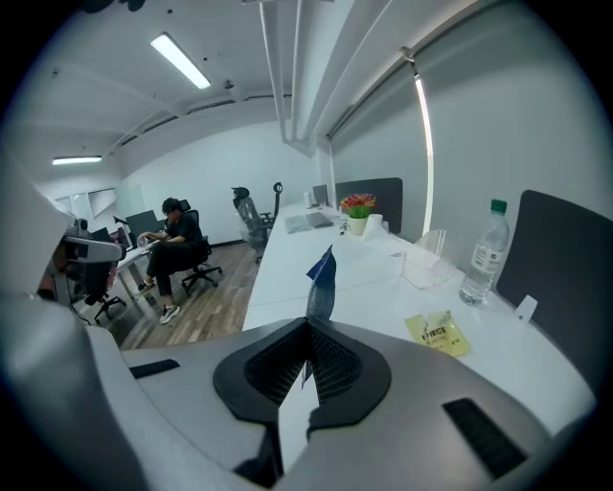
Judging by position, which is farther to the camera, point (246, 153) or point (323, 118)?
point (246, 153)

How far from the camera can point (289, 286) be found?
1.251 ft

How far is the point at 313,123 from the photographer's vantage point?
180.2 cm

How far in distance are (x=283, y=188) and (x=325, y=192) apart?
5.392 ft

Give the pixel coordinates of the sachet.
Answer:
(440, 333)

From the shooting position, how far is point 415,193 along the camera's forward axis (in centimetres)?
71.6

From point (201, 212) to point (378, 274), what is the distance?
3.724 metres

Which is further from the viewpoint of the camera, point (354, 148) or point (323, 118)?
point (323, 118)

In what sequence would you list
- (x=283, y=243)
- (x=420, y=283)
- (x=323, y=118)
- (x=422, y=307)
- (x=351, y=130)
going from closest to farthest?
(x=422, y=307) < (x=420, y=283) < (x=283, y=243) < (x=351, y=130) < (x=323, y=118)

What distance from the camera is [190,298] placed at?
4.961ft

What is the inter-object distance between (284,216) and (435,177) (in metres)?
1.244

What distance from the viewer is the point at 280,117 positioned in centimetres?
157.9

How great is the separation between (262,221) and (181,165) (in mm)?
2583

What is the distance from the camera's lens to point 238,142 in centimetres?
247.4

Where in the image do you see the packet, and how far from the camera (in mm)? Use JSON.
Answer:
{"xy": [321, 283], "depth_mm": 124}

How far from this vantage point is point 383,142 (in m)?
0.862

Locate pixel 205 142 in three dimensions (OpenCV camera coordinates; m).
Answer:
(-2.184, -2.298, 2.346)

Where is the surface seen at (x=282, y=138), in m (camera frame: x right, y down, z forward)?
(-0.483, -2.178, 2.454)

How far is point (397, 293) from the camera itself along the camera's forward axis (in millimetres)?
294
